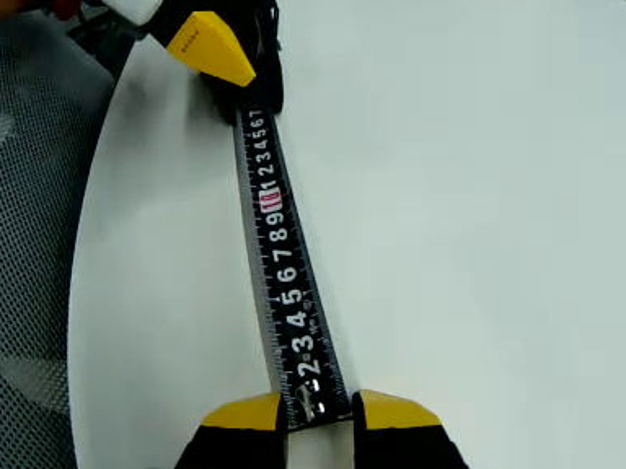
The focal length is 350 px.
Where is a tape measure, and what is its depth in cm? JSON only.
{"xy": [294, 326], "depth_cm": 12.6}
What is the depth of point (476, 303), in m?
0.142
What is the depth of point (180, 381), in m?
0.131
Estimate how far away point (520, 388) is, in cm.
12.0
